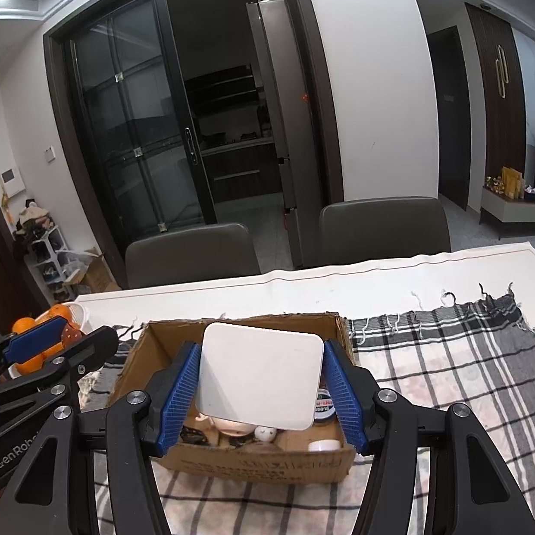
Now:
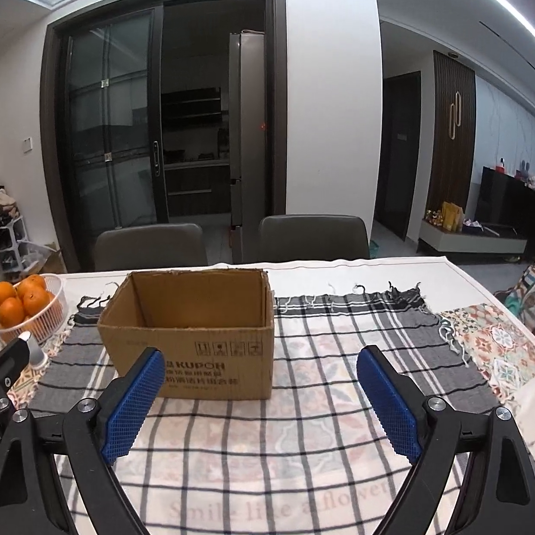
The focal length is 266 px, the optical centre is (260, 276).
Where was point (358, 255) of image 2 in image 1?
[439, 247]
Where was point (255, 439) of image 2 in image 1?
[320, 532]
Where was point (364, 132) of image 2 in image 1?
[418, 95]
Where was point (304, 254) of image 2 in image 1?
[376, 248]
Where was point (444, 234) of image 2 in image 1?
[507, 203]
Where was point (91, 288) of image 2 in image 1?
[123, 312]
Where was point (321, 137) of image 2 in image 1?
[372, 103]
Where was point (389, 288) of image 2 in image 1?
[481, 295]
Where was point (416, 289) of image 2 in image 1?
[510, 294]
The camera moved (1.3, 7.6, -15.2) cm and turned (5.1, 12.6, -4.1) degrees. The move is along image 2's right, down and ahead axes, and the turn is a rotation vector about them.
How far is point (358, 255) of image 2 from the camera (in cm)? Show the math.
In image 1: (439, 247)
Lens distortion: too large to triangulate
Depth by eye ≈ 83.3 cm
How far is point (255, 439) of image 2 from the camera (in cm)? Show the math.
In image 1: (320, 532)
Lens distortion: too large to triangulate
Depth by eye ≈ 31.6 cm
